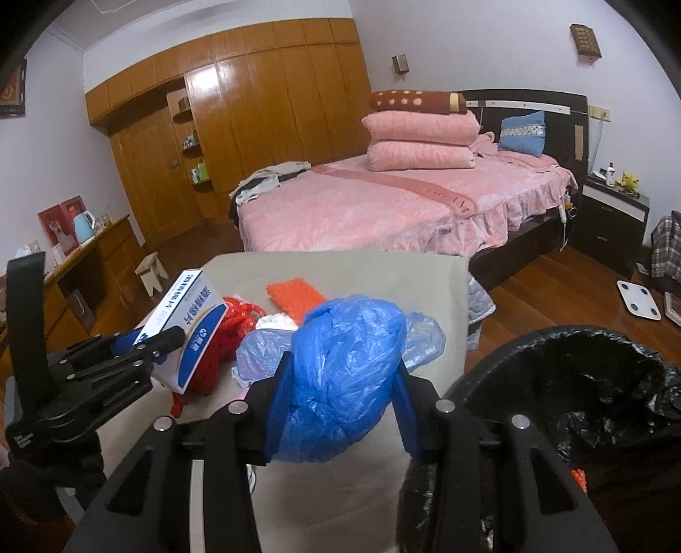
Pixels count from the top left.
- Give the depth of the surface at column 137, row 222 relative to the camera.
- About 111.1 in.
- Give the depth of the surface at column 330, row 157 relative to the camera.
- About 123.1 in.
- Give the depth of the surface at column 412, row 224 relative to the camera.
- About 29.2 in.
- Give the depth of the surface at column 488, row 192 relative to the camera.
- About 34.1 in.
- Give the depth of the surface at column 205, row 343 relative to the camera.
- About 8.5 in.
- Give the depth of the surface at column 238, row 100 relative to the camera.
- About 89.7 in.
